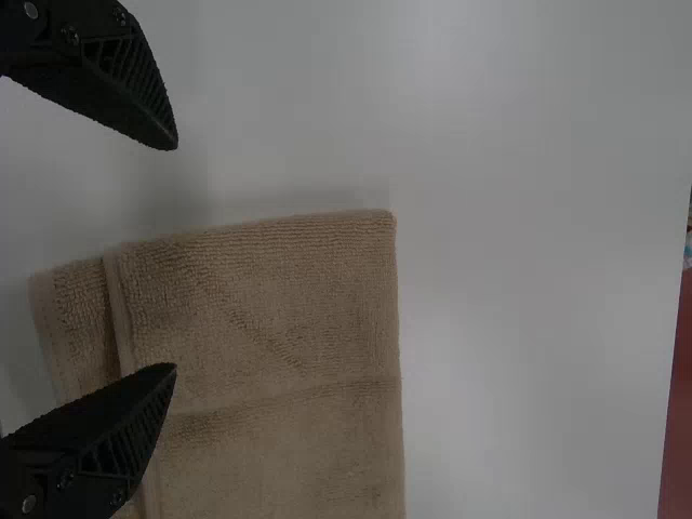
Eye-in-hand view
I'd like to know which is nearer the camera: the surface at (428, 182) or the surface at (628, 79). the surface at (428, 182)
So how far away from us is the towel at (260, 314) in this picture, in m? roughly 0.262 m
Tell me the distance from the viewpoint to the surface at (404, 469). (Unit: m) roughly 0.319 m
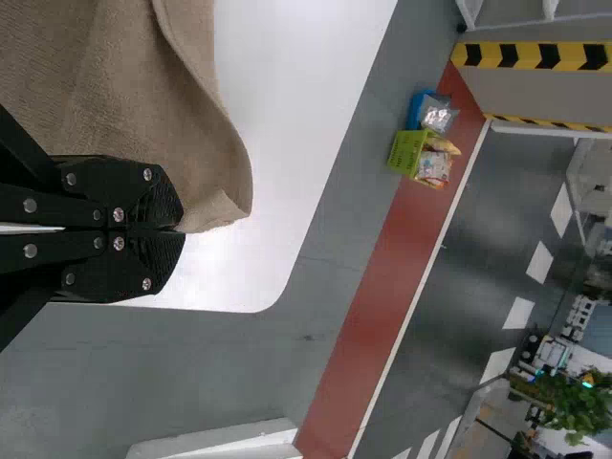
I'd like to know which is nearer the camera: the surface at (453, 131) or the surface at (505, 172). the surface at (453, 131)
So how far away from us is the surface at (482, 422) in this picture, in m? roughly 5.640 m
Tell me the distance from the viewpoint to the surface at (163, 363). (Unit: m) roughly 1.375 m
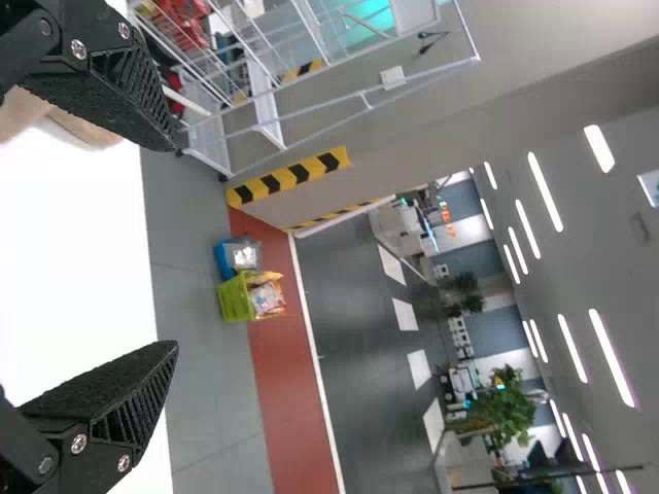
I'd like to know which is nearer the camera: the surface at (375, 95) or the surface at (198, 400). the surface at (198, 400)
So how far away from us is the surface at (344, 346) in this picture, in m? roughly 3.737 m
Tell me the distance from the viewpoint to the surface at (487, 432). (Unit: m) roughly 7.695 m
